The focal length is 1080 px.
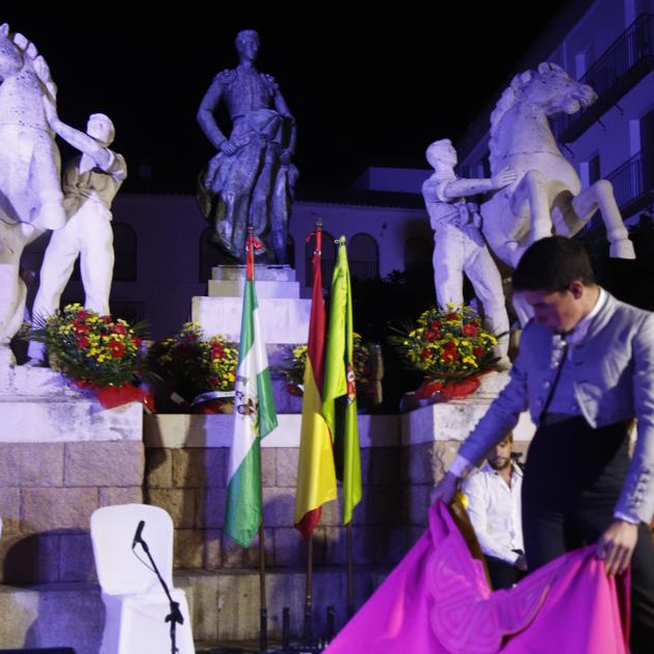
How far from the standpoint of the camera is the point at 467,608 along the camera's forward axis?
3545 millimetres

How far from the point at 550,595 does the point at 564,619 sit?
91 mm

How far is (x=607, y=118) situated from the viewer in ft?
96.5

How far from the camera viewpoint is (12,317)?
843 centimetres

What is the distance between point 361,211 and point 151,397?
3329 centimetres

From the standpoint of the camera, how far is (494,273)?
9193 millimetres

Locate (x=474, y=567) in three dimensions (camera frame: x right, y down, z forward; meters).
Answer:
(0.51, 0.83, 3.69)

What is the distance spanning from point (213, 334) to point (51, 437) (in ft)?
7.26

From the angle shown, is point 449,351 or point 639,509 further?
point 449,351

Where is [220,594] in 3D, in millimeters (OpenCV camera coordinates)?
(-776, 1955, 7872)

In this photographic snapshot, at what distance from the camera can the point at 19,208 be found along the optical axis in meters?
8.50

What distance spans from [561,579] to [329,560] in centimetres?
544

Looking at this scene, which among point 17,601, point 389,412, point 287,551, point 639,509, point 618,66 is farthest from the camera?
point 618,66

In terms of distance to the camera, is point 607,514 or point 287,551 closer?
point 607,514

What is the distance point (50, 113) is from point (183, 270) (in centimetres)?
3198

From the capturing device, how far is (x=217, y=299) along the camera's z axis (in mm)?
9835

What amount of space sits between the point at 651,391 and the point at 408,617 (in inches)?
47.1

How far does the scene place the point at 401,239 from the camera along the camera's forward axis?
136 feet

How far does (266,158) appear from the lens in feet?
34.8

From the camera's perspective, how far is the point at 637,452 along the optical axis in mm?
3115

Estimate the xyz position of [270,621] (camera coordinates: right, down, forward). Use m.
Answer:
(-0.41, 2.16, 7.87)

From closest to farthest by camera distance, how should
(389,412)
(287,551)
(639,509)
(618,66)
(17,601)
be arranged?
(639,509), (17,601), (287,551), (389,412), (618,66)

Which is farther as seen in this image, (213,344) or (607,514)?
(213,344)
